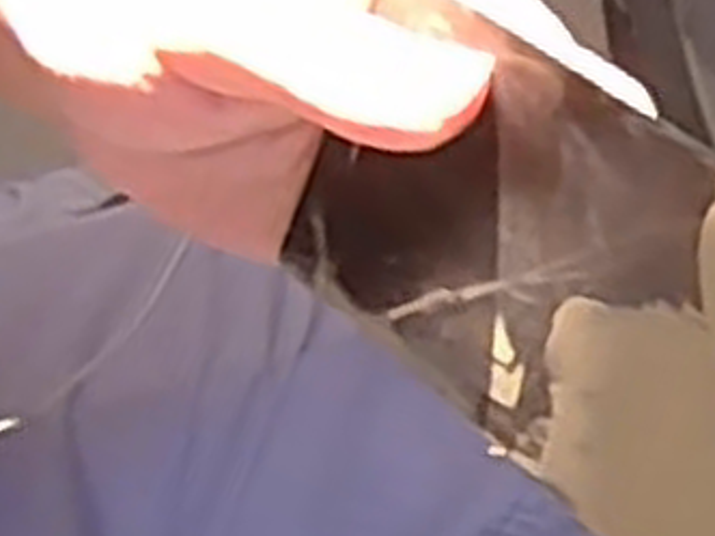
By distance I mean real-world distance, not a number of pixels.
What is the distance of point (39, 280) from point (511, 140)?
13.87 inches

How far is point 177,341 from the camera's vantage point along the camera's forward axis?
58.6cm

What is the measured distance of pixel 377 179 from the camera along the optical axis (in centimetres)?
32.0

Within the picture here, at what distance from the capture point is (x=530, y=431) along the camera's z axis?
294mm

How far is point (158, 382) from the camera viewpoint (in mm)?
584

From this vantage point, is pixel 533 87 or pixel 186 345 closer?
pixel 533 87

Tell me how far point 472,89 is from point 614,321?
1.78 inches

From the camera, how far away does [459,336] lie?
1.004 feet

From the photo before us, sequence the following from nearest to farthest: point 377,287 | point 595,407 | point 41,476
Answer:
1. point 595,407
2. point 377,287
3. point 41,476

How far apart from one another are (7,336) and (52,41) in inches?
10.74

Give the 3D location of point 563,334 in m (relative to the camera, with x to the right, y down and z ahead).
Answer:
(0.035, 0.011, 0.282)

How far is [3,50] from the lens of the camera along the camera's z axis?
36.8 cm

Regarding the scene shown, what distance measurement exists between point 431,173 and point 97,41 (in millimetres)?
69

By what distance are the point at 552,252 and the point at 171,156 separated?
0.098m

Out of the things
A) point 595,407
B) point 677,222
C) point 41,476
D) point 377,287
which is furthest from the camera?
point 41,476

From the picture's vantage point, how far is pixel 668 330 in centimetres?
26.2

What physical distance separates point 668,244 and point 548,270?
29mm

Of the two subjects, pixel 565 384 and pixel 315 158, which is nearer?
pixel 565 384

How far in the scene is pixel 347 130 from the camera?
291 mm

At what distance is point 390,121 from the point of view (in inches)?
11.18

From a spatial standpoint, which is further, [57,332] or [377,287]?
[57,332]

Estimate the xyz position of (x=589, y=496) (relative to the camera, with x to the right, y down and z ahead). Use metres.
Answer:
(0.040, 0.039, 0.288)

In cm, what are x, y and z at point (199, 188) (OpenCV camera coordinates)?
(-3.3, -1.7, 35.3)
